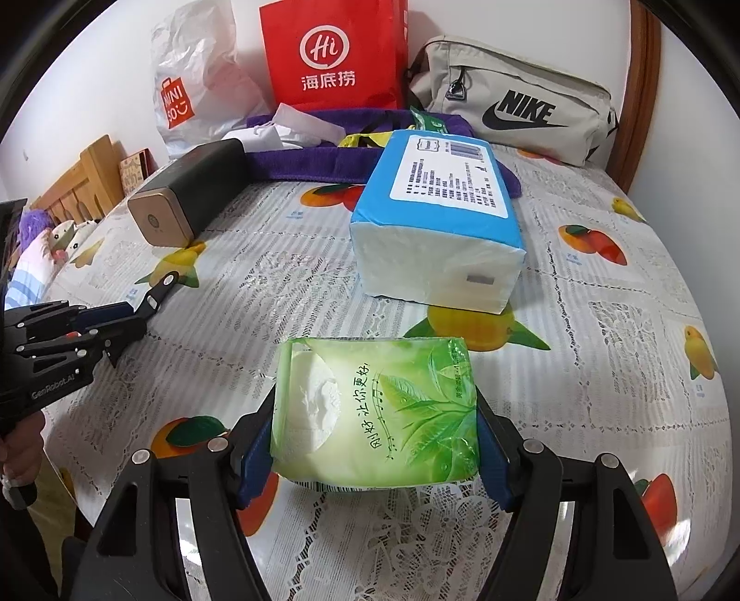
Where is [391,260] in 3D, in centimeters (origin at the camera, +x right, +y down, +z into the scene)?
(0.8, -2.8, 14.6)

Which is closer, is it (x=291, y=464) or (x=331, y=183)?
(x=291, y=464)

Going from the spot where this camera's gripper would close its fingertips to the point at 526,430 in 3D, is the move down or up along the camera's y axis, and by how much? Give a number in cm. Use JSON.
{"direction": "down", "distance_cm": 2.1}

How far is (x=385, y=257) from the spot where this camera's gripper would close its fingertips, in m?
0.068

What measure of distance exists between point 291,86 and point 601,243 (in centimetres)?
52.0

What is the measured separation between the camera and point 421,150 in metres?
0.181

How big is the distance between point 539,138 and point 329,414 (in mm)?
480

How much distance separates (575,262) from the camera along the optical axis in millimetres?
194

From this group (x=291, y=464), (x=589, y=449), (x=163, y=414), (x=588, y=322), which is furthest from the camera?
(x=588, y=322)

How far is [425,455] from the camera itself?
0.087m

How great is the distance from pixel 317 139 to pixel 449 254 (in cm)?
30.7

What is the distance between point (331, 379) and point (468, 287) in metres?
0.093

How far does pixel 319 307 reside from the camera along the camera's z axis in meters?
0.172

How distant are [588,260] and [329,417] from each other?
244 mm

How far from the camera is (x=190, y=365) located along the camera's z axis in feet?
0.482

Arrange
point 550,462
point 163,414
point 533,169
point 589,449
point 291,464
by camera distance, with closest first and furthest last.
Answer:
point 550,462
point 291,464
point 589,449
point 163,414
point 533,169

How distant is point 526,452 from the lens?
0.070 m

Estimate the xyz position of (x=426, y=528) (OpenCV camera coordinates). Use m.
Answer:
(0.021, 0.090, 0.094)

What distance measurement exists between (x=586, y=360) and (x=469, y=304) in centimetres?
8.5

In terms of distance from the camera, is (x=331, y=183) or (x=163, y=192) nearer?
(x=163, y=192)

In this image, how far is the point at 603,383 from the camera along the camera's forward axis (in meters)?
0.128

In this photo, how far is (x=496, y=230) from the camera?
0.126m

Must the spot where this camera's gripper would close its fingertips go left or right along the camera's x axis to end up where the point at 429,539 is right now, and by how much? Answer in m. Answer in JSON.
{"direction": "right", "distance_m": 0.021}

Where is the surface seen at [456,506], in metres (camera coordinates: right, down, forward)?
(0.034, 0.083, 0.098)

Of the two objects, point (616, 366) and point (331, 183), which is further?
point (331, 183)

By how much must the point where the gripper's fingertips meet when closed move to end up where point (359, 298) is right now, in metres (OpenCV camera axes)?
(-0.012, -0.046, 0.046)

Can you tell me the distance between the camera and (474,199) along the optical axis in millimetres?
141
